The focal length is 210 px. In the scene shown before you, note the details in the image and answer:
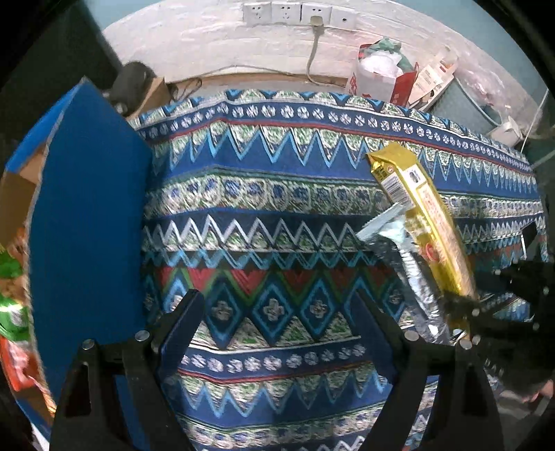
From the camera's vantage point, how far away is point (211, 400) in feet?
0.404

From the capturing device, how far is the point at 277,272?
153mm

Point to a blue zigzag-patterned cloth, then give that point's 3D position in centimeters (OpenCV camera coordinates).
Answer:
(277, 194), at (0.1, -3.1, 16.3)

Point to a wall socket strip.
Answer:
(298, 13)

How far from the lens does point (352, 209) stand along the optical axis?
17.0 centimetres

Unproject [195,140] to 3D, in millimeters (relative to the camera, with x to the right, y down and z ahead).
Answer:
(-71, -83, 167)

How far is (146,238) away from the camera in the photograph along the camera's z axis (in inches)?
6.28

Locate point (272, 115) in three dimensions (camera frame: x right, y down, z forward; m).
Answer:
(-0.004, -0.105, 0.169)

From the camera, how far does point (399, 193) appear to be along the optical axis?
15.6cm

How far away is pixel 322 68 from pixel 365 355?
0.825 m

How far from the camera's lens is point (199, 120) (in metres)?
0.170

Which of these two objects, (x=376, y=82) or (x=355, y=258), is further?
(x=376, y=82)

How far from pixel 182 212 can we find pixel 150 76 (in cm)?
81.3

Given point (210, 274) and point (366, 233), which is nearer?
point (210, 274)

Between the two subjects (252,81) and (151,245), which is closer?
(151,245)

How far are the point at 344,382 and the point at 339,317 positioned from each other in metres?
0.061

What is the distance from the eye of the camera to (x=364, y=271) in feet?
0.534

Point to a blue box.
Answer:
[86, 222]

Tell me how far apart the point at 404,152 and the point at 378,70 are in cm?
43.6

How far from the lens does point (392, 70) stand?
0.366 m
